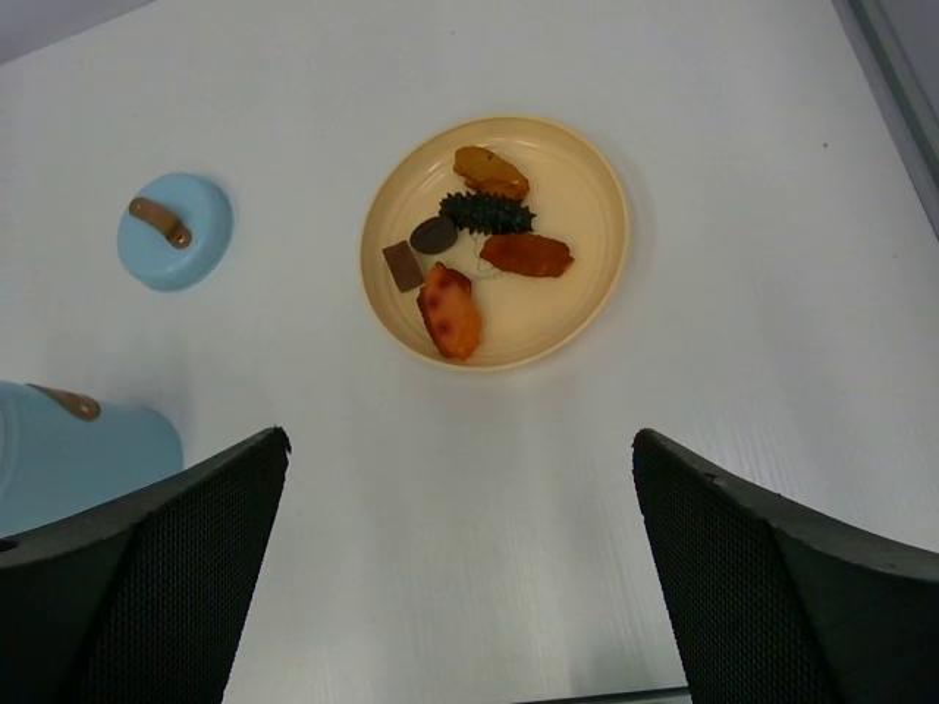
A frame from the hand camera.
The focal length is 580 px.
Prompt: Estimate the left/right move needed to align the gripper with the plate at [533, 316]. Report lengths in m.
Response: Right: 0.050 m

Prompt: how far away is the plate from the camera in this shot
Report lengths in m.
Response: Approximately 0.416 m

